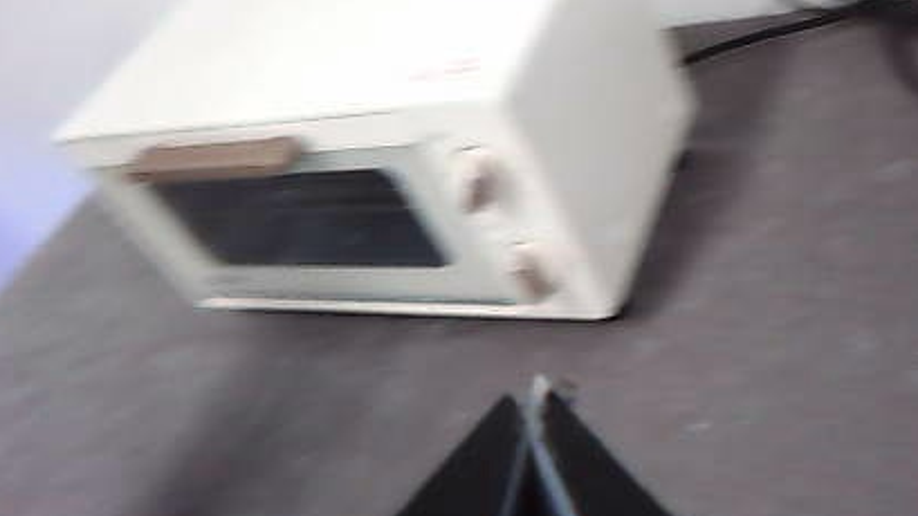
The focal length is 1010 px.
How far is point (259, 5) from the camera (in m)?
0.70
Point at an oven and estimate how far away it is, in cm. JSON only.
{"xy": [391, 115], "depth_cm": 53.9}
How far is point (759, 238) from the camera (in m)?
0.66
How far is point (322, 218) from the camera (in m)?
0.65
